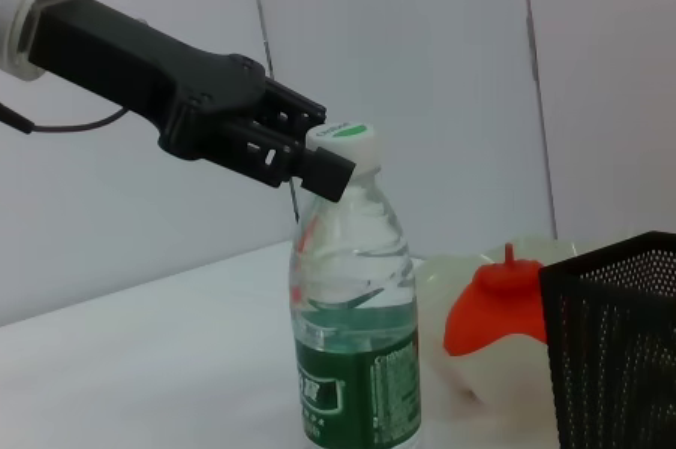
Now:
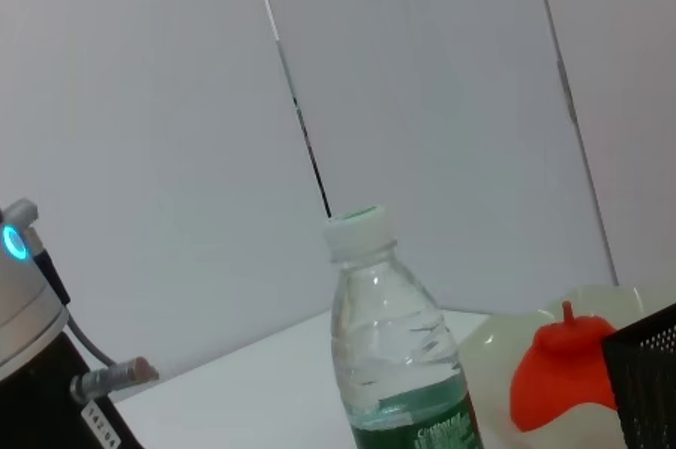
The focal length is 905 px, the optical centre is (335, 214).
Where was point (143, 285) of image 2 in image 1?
[93, 197]
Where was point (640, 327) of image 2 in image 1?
[580, 261]
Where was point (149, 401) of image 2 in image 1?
[88, 312]
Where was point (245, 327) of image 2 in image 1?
[190, 250]
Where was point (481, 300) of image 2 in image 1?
[425, 246]
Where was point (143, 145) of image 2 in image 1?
hidden
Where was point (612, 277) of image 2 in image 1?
[552, 233]
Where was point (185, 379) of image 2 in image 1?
[126, 294]
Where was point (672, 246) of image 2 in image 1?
[613, 207]
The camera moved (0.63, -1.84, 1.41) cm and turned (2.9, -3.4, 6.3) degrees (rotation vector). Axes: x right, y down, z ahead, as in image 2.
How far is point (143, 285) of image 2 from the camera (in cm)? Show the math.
In image 1: (93, 197)
Lens distortion: small
Corrected for the turn = (93, 197) rotated by (-2.9, 3.4, -6.3) degrees = (151, 266)
Parallax in y = 266 - 285 = -19 px
Pixels from centre = 266 - 214 = 52 px
Depth = (focal length × move down - pixels from centre × move ahead) / parallax = (905 × (-1.84) - 52 × 1.41) / (-19) = (-1665.2 - 73.32) / (-19) = -1738.52 / (-19) = 91.5 cm
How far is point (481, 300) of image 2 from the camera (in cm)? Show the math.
In image 1: (425, 246)
Lens distortion: small
Corrected for the turn = (425, 246) rotated by (-2.9, 3.4, -6.3) degrees = (485, 279)
Parallax in y = 279 - 300 = -21 px
Pixels from centre = 279 - 214 = 65 px
Depth = (focal length × move down - pixels from centre × move ahead) / parallax = (905 × (-1.84) - 65 × 1.41) / (-21) = (-1665.2 - 91.65) / (-21) = -1756.85 / (-21) = 83.7 cm
